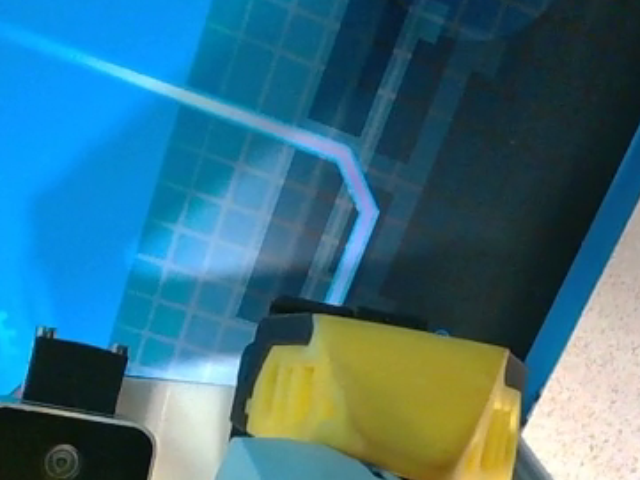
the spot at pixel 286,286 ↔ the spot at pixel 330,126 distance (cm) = 15.8
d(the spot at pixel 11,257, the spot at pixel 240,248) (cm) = 21.4
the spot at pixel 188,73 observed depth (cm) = 63.0
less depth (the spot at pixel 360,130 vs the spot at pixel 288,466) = spot at pixel 288,466
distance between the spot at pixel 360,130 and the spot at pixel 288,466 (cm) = 58.5
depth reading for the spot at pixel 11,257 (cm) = 65.2
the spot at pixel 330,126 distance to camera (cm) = 65.1
